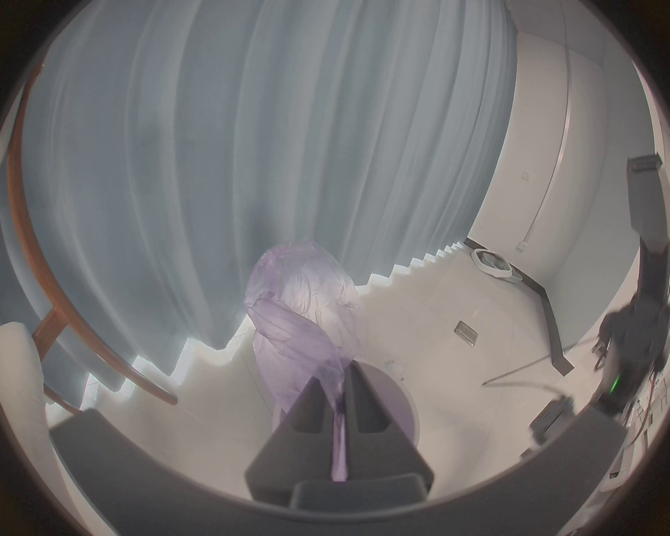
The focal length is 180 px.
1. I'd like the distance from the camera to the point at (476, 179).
100.6 centimeters
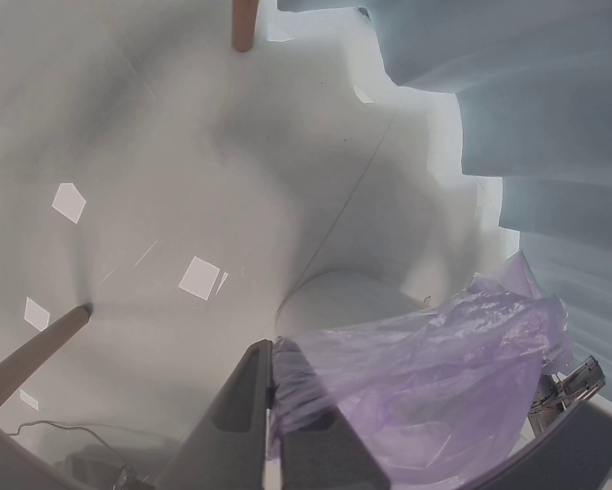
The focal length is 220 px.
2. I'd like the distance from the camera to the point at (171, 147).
21.7 centimeters
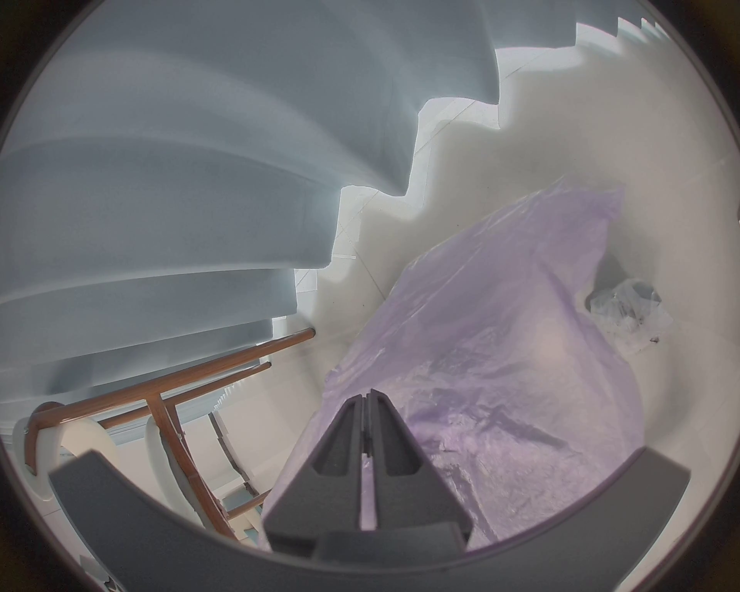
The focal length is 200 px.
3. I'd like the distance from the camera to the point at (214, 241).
20.5 centimeters
